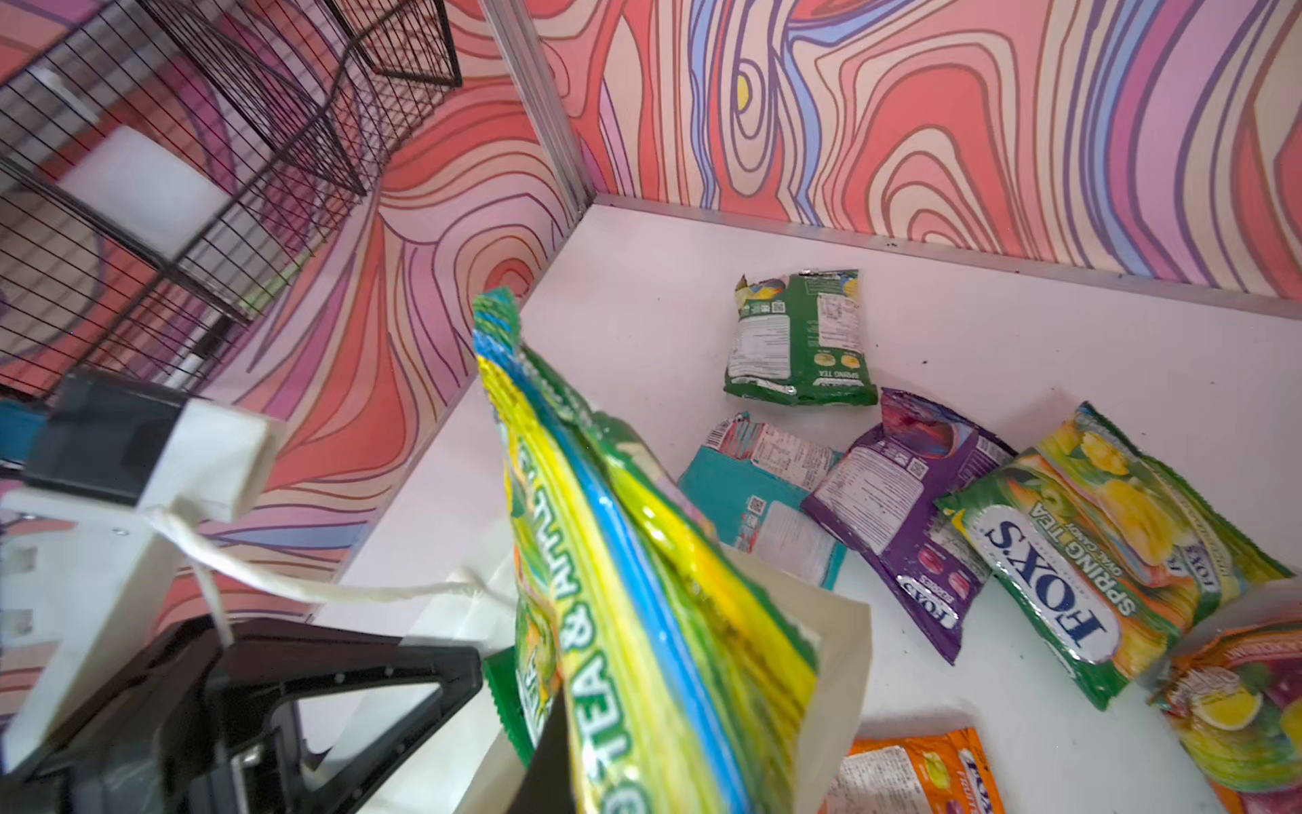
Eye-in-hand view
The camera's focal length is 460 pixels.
Scanning this photo from top to bottom, which do you reach first, the purple pouch near (924,453) or the orange snack pouch near (902,775)? the purple pouch
If the true camera distance of the orange snack pouch near (902,775) were mistakenly recorded as the distance of the green snack pouch near (797,340), would the recorded value for the green snack pouch near (797,340) be too high or too low? too low
With two side-by-side cameras at this spot, which would have the bigger pixel offset between views: the orange snack pouch near (902,775) or the green snack pouch near (797,340)? the orange snack pouch
To centre the orange snack pouch near (902,775) in the photo, should the orange snack pouch near (902,775) be slid right or left, as seen from the camera? left
